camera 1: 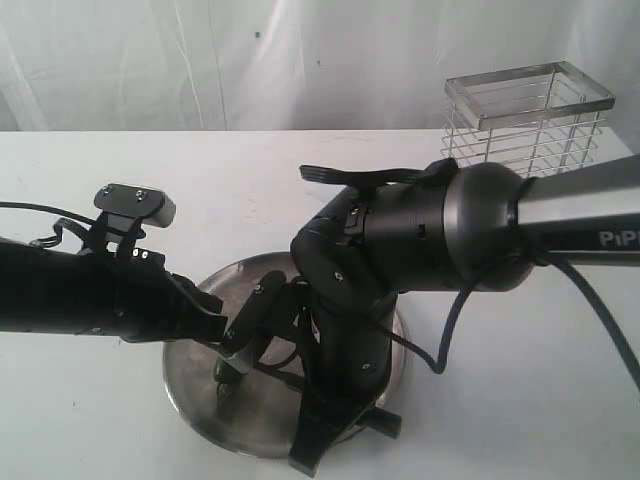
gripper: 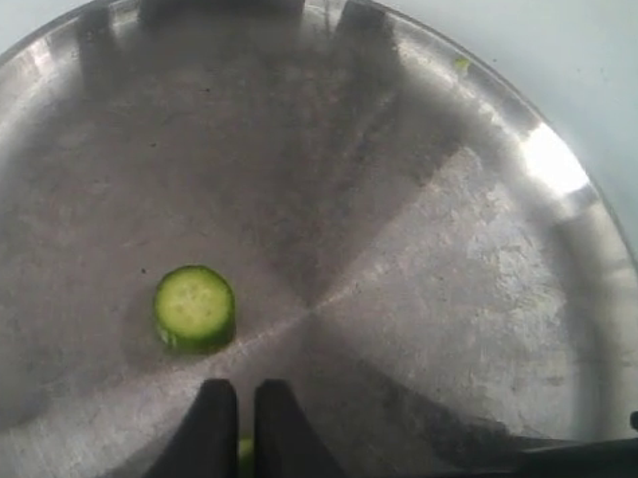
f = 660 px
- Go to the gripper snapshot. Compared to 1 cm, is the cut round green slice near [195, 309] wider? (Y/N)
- Y
